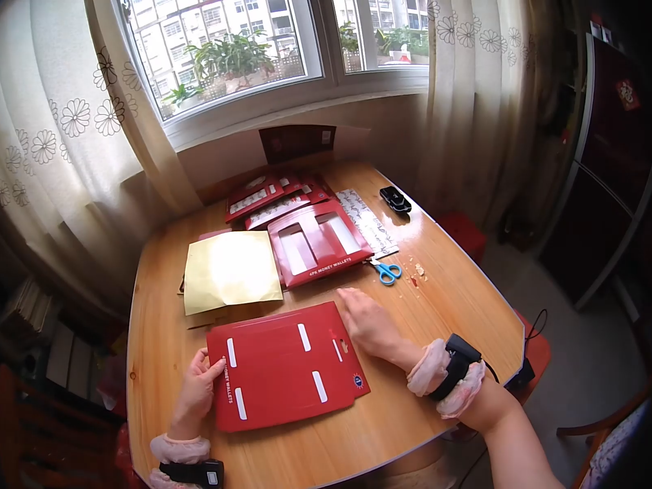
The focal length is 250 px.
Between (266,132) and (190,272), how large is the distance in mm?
483

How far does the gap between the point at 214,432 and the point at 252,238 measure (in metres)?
0.46

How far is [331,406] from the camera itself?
342 mm

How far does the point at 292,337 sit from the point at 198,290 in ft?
0.73

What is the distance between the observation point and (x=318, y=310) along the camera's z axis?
47.2 centimetres

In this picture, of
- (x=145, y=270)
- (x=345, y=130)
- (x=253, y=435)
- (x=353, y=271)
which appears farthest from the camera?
(x=345, y=130)

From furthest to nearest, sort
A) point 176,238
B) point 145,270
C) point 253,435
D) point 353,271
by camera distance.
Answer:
1. point 176,238
2. point 145,270
3. point 353,271
4. point 253,435

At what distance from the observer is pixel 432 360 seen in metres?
0.32

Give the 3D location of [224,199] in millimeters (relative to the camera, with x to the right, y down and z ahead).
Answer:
(-350, -158, 808)

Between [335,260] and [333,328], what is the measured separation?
0.15 metres

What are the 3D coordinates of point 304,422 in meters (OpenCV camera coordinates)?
(-0.027, 0.286, 0.329)

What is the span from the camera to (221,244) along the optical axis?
1.906 ft

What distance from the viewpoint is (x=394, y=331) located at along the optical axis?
37.3 cm

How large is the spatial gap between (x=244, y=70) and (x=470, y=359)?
47.50 inches

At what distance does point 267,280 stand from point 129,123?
0.56 m

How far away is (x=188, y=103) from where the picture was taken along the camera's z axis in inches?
35.87

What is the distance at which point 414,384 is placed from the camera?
313 mm

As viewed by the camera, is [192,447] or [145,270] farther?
[145,270]

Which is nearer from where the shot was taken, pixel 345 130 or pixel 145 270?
pixel 145 270

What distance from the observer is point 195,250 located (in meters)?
0.56

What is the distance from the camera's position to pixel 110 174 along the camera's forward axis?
0.54m

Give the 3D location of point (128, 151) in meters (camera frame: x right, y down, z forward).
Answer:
(-0.602, -0.292, 0.554)

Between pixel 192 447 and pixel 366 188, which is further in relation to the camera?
pixel 366 188
